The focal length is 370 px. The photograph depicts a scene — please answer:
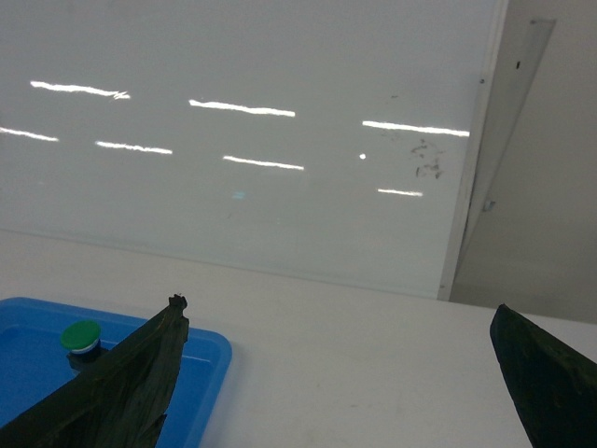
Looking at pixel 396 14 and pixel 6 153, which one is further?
pixel 6 153

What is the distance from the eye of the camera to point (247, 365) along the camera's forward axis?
46.3cm

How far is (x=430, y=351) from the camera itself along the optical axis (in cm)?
50.7

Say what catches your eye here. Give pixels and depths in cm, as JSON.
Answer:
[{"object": "tray", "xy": [213, 353], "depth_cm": 45.5}, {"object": "green button", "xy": [80, 337], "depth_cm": 38.8}]

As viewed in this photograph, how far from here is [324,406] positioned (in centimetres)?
42.9

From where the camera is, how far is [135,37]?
579 millimetres

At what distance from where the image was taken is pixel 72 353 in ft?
1.31

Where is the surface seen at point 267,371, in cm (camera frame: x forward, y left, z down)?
(45.8, 4.6, 17.5)

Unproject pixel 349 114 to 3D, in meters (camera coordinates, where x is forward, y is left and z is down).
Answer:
(0.569, -0.069, -0.179)

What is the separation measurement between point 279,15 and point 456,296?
0.55 m

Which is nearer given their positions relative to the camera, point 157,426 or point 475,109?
point 157,426

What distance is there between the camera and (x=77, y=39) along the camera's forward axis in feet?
1.94

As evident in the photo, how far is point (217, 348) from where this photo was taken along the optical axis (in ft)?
1.47

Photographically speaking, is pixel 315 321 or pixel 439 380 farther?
pixel 315 321

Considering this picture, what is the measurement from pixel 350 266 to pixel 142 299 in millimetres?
325

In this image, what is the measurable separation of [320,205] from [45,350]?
42.2 centimetres

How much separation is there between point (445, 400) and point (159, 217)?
1.693ft

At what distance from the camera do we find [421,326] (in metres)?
0.54
